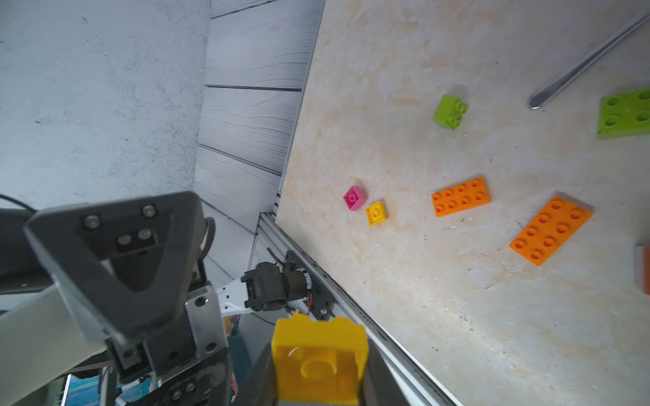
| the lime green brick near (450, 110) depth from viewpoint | 11.4in. |
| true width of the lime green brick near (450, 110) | 1.4in. |
